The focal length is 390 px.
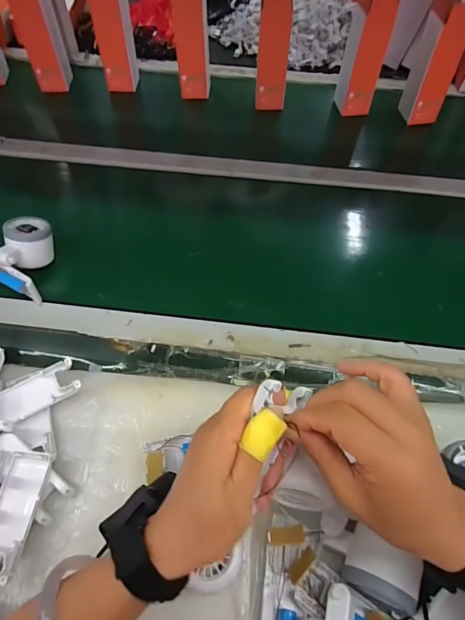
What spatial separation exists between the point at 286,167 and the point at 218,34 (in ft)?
1.729

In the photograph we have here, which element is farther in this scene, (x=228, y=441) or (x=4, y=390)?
(x=4, y=390)

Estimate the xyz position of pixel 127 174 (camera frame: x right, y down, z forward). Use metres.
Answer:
(-0.341, -0.439, 1.279)

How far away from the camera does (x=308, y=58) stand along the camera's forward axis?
2.939 feet

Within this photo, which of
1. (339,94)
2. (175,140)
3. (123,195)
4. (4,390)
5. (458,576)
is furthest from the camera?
(123,195)

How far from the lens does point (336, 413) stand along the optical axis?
0.810 feet

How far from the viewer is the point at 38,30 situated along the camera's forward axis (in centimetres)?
74.0

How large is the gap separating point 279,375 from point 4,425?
29.6 cm

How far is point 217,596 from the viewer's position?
1.140 ft

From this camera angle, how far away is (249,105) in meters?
0.823

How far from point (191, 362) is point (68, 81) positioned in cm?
71.8

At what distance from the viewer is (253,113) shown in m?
0.826

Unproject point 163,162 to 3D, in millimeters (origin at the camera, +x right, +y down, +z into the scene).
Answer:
(-128, -273, 727)

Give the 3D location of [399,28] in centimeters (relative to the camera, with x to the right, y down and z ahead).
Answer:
(36.5, -61.5, 85.9)

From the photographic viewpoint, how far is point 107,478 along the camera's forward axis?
0.394 m

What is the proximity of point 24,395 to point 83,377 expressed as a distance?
63mm

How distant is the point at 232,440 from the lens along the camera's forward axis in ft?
0.832

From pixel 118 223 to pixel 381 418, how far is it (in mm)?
1245

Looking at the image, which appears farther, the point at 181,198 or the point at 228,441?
the point at 181,198

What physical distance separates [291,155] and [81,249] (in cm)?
79.0

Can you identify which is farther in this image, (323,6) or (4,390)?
(323,6)

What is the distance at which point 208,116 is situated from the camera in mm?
846

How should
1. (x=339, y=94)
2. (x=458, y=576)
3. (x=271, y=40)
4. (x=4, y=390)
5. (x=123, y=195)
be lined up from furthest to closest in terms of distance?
(x=123, y=195) → (x=339, y=94) → (x=271, y=40) → (x=4, y=390) → (x=458, y=576)
